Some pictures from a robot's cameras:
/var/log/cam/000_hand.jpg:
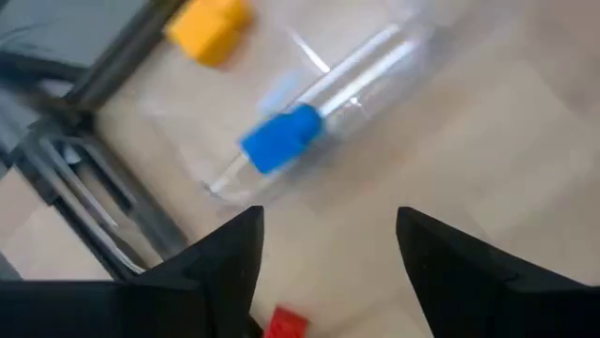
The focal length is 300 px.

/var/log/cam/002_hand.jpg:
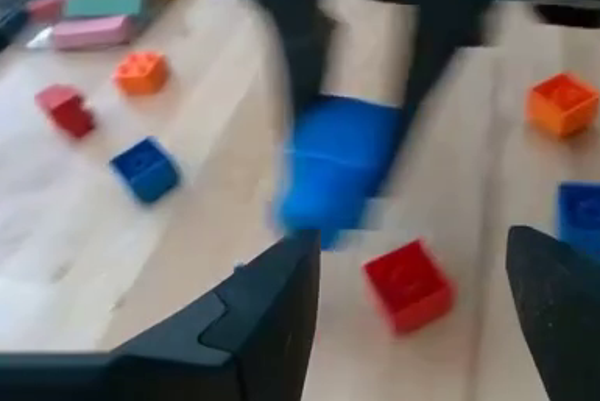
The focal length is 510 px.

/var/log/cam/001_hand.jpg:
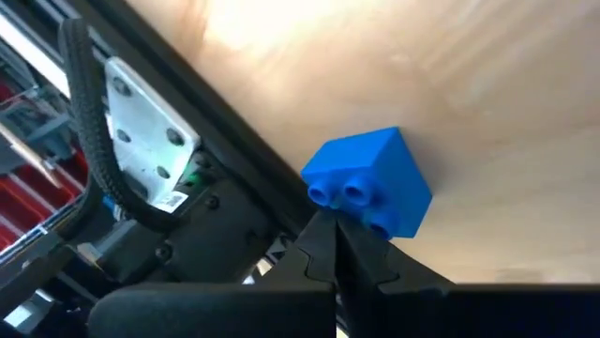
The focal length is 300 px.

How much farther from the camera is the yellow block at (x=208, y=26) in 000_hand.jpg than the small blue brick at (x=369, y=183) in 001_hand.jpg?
132 millimetres
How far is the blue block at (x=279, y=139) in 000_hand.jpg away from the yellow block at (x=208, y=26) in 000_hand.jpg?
94 millimetres
